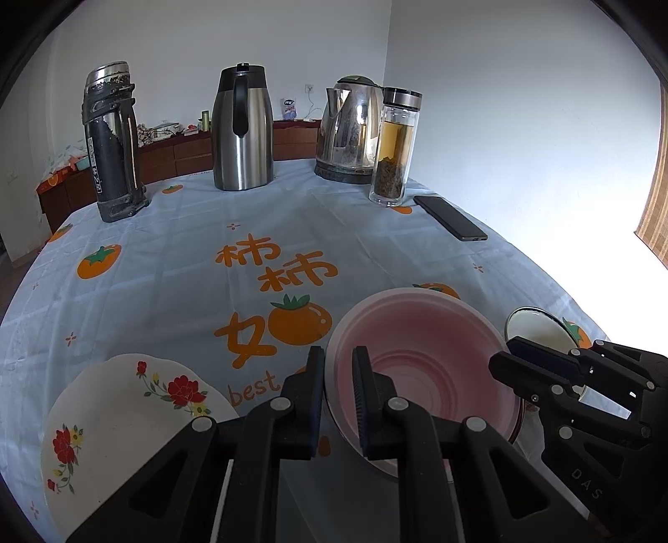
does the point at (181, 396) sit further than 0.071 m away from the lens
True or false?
True.
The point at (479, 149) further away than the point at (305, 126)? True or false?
False.
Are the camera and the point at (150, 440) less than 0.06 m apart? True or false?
False.
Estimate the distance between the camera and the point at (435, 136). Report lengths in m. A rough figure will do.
Roughly 1.7 m.
